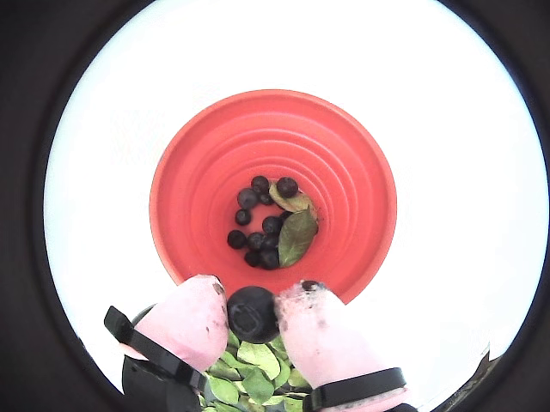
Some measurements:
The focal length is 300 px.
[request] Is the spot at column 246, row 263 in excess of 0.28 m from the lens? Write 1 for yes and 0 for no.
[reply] 0
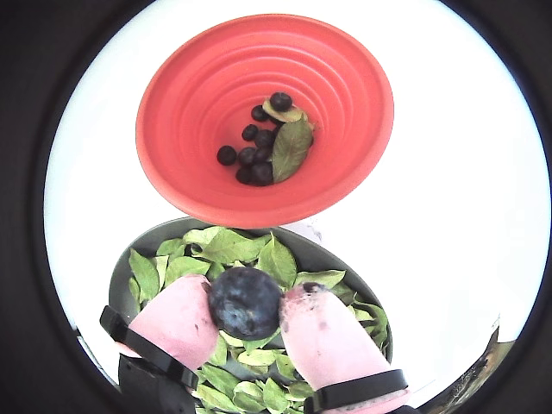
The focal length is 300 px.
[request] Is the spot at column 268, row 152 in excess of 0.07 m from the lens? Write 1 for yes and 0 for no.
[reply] 1
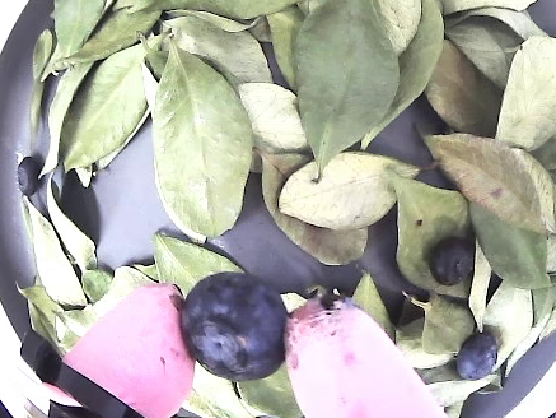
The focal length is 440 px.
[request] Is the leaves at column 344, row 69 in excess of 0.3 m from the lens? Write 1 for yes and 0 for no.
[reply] 0
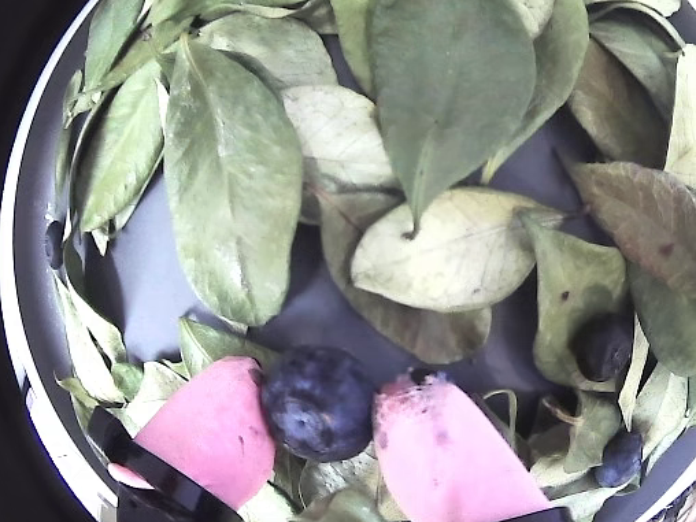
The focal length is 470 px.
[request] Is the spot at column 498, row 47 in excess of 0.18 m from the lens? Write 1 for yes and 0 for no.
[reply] 0
